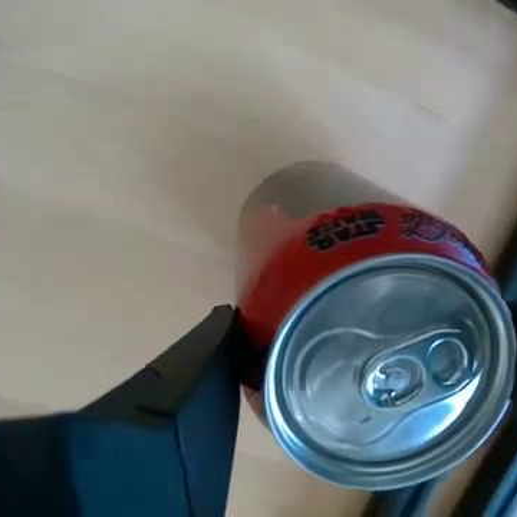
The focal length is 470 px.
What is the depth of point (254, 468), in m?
0.242
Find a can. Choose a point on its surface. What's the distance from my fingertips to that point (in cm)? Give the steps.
Where the fingertips would meet: pixel (372, 337), depth ~ 10.9 cm
Can: pixel (378, 358), depth ~ 9.1 cm
Forward = object depth - fingertip depth = 9.1 - 10.9 = -1.8 cm
Right of the fingertips ~ -0.1 cm
Down from the fingertips ~ 0.1 cm
Distance = sqrt(forward**2 + right**2 + down**2) = sqrt((-1.8)**2 + (-0.1)**2 + 0.1**2) = 1.8 cm
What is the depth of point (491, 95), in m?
0.209
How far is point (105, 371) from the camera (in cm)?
21.5
